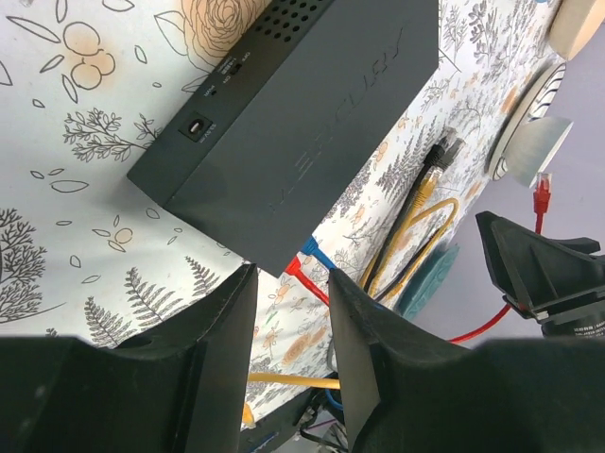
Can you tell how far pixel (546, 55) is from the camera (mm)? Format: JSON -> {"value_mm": 525}
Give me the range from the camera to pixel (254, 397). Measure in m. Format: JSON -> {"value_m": 0.368}
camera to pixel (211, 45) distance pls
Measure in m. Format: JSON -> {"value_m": 0.131}
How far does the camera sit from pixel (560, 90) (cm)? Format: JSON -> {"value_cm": 70.2}
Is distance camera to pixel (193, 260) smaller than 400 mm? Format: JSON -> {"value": true}
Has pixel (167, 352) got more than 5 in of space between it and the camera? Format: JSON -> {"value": false}
